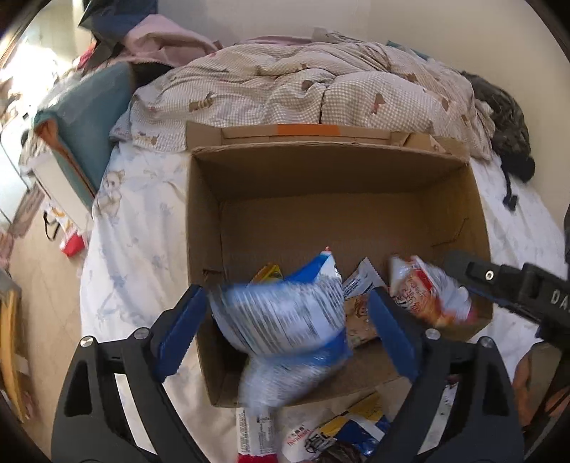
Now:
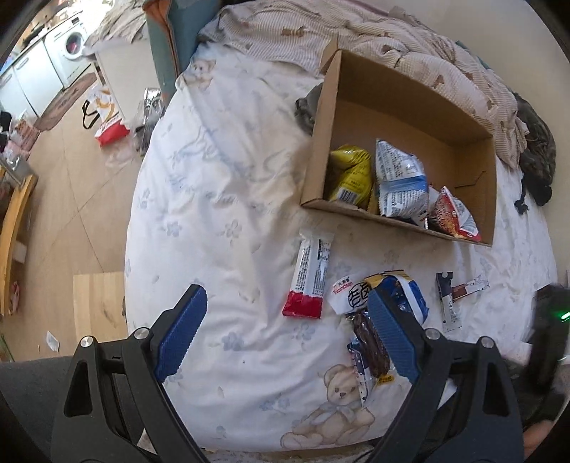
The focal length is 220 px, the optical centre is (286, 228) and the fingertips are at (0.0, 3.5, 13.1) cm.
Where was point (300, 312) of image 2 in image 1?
out of view
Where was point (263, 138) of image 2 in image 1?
[173, 275]
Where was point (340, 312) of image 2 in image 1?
[298, 460]
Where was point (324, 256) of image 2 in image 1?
[264, 418]
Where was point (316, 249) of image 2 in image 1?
[253, 412]
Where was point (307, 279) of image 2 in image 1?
[251, 442]
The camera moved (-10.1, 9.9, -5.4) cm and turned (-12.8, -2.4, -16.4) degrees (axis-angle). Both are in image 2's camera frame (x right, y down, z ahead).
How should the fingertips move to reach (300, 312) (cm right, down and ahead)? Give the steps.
Match in image 1: out of view, so can't triangulate
Depth: about 21.4 cm
Right of the camera: about 1.4 cm
Down from the camera: about 8.6 cm
Offset = (right, down, depth) - fingertips = (1.4, 8.6, 21.4) - (0.0, 3.5, 13.1) = (1.4, 5.1, 8.3) cm
Between the fingers? no
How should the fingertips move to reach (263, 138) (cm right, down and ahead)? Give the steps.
Match in image 1: (173, 275)
Lens distortion: too large to triangulate
Depth: about 30.7 cm
Right of the camera: about -3.4 cm
Down from the camera: about -13.4 cm
Offset = (right, down, depth) - fingertips = (-3.4, -13.4, 30.7) - (0.0, 3.5, 13.1) = (-3.4, -16.9, 17.6) cm
Between the fingers? no
